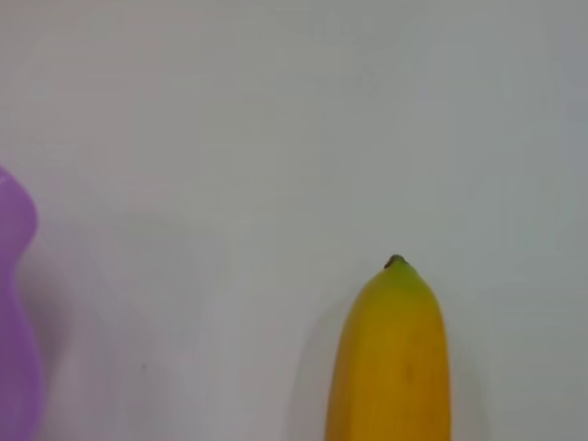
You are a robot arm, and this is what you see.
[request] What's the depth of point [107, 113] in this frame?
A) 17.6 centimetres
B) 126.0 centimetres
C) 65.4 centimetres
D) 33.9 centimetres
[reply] D
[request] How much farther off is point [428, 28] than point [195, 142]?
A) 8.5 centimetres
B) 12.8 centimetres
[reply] A
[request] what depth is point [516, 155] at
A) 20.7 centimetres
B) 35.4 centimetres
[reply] B
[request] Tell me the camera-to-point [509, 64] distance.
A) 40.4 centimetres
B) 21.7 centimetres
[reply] A
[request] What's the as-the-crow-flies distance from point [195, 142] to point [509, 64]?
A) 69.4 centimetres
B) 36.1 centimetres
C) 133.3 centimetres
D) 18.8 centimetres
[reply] D
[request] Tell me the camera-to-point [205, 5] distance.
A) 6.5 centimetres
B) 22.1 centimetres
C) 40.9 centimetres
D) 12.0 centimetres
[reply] C
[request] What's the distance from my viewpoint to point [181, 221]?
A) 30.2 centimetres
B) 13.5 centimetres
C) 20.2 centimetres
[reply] A
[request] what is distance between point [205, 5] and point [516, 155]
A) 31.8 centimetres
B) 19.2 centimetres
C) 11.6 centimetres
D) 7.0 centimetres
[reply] B
